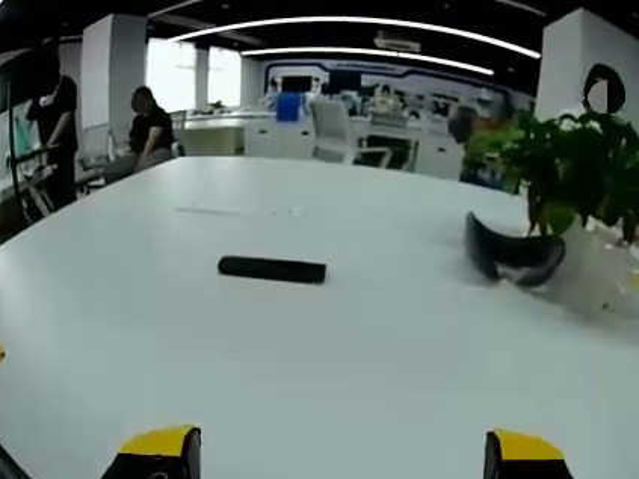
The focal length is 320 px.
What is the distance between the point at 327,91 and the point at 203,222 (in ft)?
16.706

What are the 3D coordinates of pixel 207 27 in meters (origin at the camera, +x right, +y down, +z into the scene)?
(-1.864, -3.537, 4.180)

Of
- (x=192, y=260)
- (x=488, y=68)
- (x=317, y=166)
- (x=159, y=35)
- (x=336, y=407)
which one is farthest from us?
(x=488, y=68)

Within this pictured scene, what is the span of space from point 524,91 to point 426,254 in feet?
18.678

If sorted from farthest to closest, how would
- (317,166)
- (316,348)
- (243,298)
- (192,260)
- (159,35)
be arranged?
1. (159,35)
2. (317,166)
3. (192,260)
4. (243,298)
5. (316,348)

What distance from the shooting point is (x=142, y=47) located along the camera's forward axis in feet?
11.089

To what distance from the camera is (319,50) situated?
17.284 ft

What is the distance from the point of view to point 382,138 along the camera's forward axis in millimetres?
2533

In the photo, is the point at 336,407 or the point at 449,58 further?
the point at 449,58

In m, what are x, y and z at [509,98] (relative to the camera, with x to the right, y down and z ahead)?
(3.235, -2.591, 4.478)

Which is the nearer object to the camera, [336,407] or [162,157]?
[336,407]

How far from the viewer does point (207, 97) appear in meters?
4.930

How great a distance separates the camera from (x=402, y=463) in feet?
0.619

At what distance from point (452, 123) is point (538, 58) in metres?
2.755

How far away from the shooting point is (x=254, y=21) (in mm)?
4201

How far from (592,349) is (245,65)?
6.557m

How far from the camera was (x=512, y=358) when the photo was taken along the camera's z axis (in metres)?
0.286

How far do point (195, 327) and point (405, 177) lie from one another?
2.869 ft

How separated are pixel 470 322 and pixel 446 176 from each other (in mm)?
2352

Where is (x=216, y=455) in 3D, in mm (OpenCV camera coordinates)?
(-81, 159, 190)

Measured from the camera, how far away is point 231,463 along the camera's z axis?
185mm

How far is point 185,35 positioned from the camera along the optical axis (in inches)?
163.37

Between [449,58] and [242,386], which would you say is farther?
[449,58]
